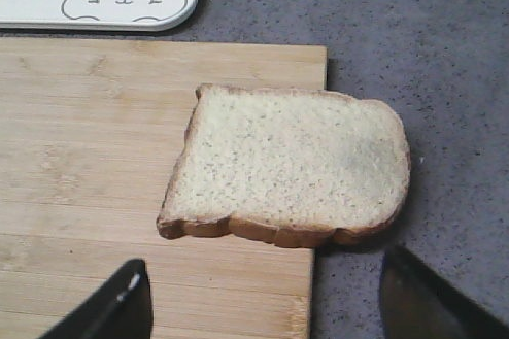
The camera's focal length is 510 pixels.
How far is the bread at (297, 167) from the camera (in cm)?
29.7
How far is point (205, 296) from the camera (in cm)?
27.0
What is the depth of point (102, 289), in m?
0.098
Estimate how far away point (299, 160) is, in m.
0.298
